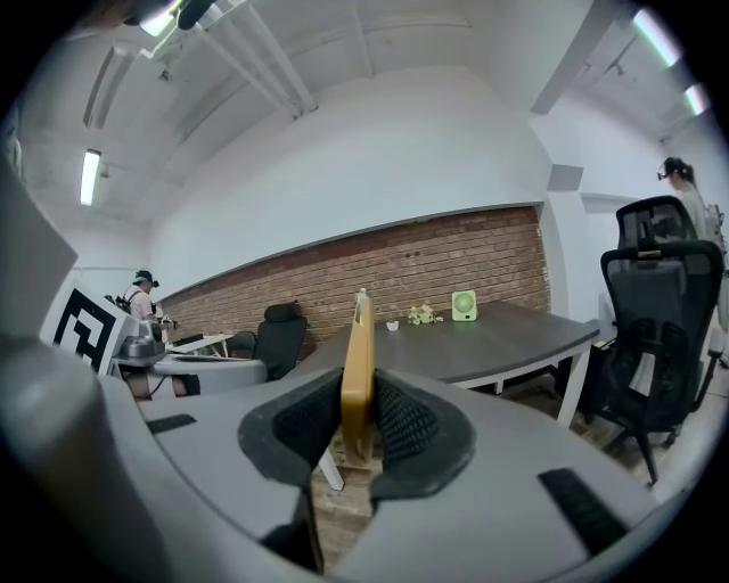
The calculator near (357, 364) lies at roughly 4 in from the camera.
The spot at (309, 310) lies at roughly 56 in from the camera.
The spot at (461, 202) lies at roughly 39 in from the camera.
